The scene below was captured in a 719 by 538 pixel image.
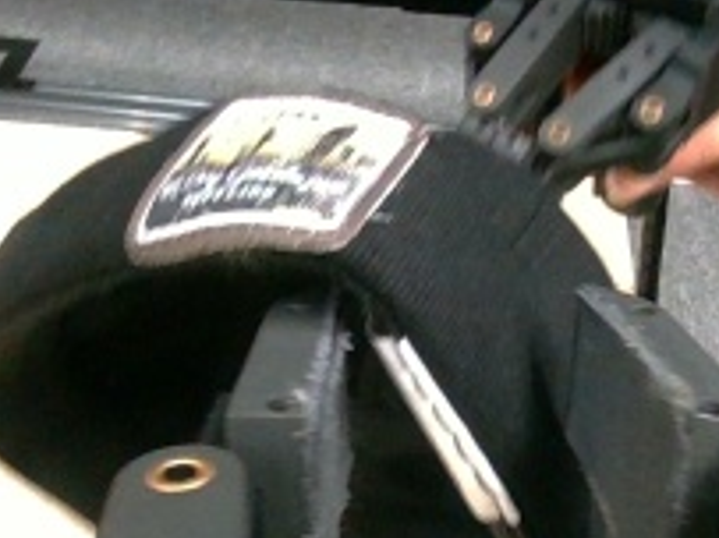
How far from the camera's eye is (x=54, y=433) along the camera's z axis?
0.566 feet

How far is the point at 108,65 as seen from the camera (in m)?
1.549

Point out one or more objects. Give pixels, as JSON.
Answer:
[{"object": "cap", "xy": [83, 316]}]

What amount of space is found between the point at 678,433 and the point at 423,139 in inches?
2.18

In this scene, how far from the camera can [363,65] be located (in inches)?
61.07

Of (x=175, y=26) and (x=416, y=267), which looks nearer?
(x=416, y=267)

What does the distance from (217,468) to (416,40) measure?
63.52 inches

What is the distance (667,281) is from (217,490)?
126.1 centimetres

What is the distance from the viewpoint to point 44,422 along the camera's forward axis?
17.1 centimetres

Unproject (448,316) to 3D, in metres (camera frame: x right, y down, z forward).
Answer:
(0.011, 0.006, 0.094)

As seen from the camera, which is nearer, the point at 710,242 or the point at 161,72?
the point at 710,242

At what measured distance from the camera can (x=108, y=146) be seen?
0.446 m

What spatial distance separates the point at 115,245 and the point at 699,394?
0.078 m

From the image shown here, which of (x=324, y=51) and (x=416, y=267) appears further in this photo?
(x=324, y=51)

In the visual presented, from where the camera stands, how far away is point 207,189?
10.8 cm

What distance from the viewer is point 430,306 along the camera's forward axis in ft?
0.307

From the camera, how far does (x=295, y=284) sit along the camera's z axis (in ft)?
0.342

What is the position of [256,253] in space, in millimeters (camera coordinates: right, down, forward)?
(-13, -2, 98)
